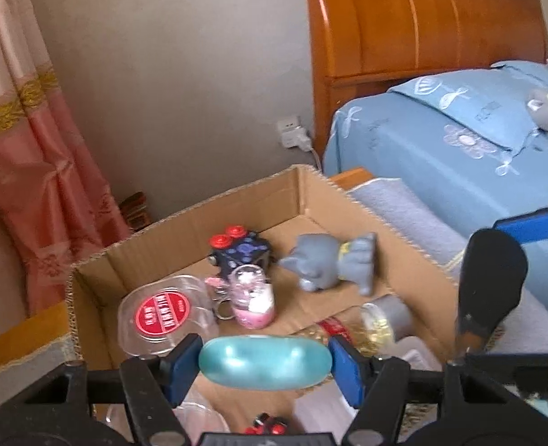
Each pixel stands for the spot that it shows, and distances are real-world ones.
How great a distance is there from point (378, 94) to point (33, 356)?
41.56 inches

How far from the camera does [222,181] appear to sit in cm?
112.9

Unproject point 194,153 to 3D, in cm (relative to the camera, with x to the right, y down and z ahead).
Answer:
(-24.6, -21.9, 102.0)

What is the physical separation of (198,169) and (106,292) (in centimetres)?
81.6

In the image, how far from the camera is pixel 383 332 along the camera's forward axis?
202 millimetres

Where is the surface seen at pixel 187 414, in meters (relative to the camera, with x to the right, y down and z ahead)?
(-0.062, 0.134, 0.206)

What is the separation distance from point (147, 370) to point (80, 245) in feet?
2.081

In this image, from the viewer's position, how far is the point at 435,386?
84 millimetres

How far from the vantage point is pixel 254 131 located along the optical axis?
1085 mm

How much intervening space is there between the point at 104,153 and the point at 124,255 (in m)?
0.720

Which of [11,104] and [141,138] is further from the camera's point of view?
[141,138]

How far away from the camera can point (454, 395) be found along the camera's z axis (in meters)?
0.069

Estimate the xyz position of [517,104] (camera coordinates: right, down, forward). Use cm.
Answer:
(74.2, -38.8, 78.7)

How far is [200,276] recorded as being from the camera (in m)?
0.314

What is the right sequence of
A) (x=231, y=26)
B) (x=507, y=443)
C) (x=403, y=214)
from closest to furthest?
(x=507, y=443), (x=403, y=214), (x=231, y=26)

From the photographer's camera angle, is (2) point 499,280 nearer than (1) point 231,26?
Yes

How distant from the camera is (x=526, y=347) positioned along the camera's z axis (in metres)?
0.229

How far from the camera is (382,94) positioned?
952 millimetres

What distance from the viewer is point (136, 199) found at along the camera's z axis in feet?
3.115

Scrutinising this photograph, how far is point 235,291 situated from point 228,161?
899mm

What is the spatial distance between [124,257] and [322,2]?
2.736 feet

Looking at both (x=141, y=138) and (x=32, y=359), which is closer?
(x=32, y=359)

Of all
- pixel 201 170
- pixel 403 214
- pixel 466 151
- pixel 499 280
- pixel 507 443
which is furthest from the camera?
pixel 201 170
